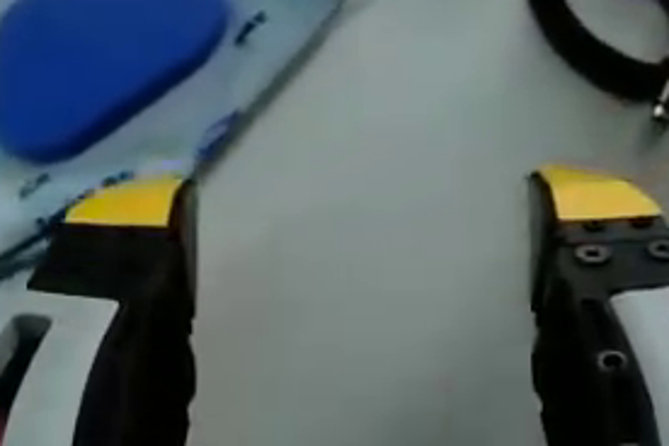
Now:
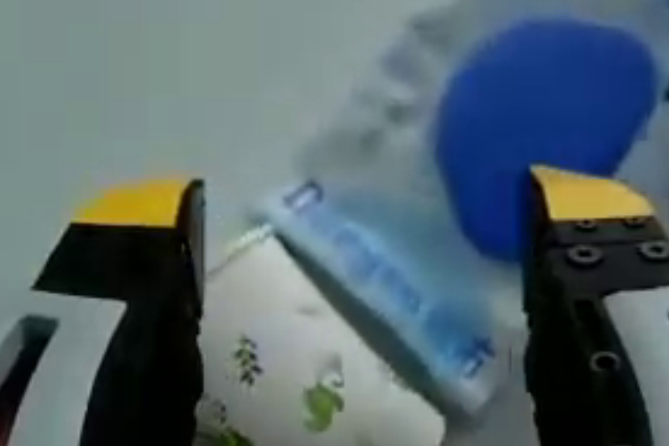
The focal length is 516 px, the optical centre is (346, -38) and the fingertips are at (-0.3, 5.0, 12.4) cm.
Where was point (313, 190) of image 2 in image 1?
out of view
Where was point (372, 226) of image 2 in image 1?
out of view
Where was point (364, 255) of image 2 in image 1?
out of view
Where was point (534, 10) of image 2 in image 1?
out of view
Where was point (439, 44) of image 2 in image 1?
out of view
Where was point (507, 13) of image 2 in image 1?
out of view
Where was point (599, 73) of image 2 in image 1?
[163, 8]
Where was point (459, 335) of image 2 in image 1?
out of view
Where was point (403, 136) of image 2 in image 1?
out of view
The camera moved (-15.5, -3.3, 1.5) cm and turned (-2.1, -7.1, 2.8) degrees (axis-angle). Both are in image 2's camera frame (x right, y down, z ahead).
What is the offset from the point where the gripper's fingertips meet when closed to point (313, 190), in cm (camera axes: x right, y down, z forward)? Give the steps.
Match in image 1: out of view, so can't triangulate
Estimated depth ≈ 16.0 cm
Right of the camera ≈ -1.1 cm
Down from the camera ≈ 7.6 cm
Offset = (right, down, depth) − fingertips = (-1.1, 7.6, 16.0) − (-0.3, 5.0, 12.4) = (-0.8, 2.6, 3.6) cm
Between the fingers? no
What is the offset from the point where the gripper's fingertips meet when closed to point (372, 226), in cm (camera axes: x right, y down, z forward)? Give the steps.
Match in image 1: out of view, so can't triangulate
Estimated depth ≈ 15.7 cm
Right of the camera ≈ 0.9 cm
Down from the camera ≈ 8.9 cm
Offset = (right, down, depth) − fingertips = (0.9, 8.9, 15.7) − (-0.3, 5.0, 12.4) = (1.2, 3.9, 3.3) cm
Between the fingers? no
